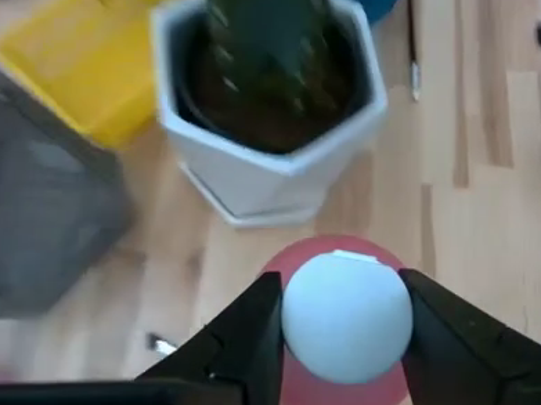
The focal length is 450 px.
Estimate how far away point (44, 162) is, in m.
0.37
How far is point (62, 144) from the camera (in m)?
0.38
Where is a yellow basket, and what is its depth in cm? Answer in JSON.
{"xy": [74, 53], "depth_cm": 39.6}
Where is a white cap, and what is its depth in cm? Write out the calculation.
Pixel: (347, 319)
Endpoints: (347, 252), (347, 383)
Size in pixels = 383 - 252 = 131 px
Actual size ≈ 2.7 cm
Distance from the camera = focal length * actual size / size in pixels = 450 * 2.7 / 131 = 9.3 cm
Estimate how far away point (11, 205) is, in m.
0.36
